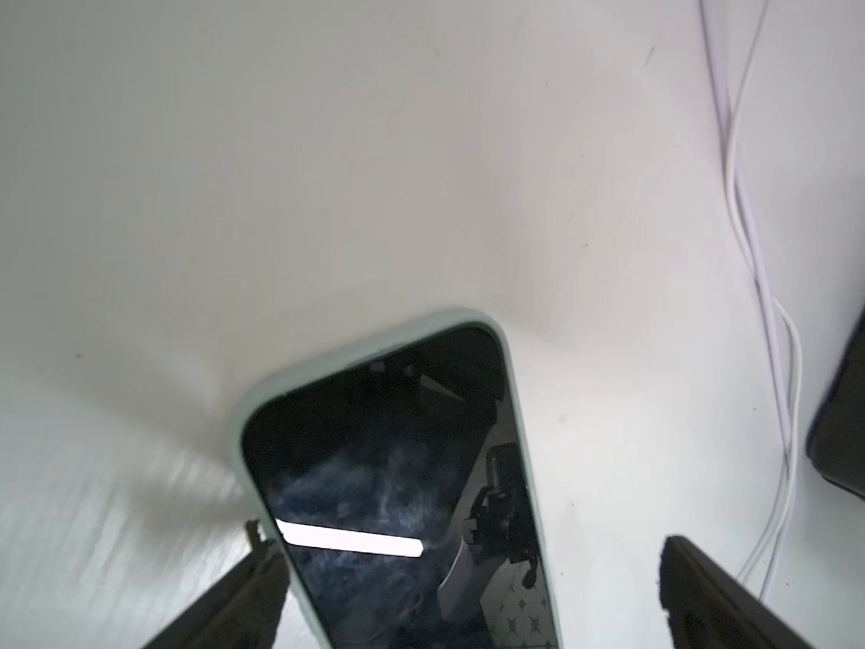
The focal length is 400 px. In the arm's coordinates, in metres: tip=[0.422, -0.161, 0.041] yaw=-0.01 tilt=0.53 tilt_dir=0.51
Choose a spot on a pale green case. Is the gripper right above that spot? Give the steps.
Pale green case: pixel (374, 349)
Going straight down, the gripper lands at: (437, 500)
Offset right in the picture: about -0.016 m
Offset up in the picture: about 0.046 m
Picture right, in the arm's axes = (cos(yaw), sin(yaw)) = (cos(-0.01), sin(-0.01)) = (1.000, -0.010)
Picture up, in the arm's axes = (-sin(yaw), cos(yaw)) = (0.010, 1.000)
Move = offset right * picture right + offset up * picture up = -0.016 * (1.000, -0.010) + 0.046 * (0.010, 1.000) = (-0.016, 0.046) m
Target = tip + move = (0.422, -0.161) + (-0.016, 0.046) = (0.406, -0.115) m
Length of the move = sqrt((-0.016)^2 + 0.046^2) = 0.049 m
Lined up (within 0.02 m)? 0.049 >= 0.02, so no
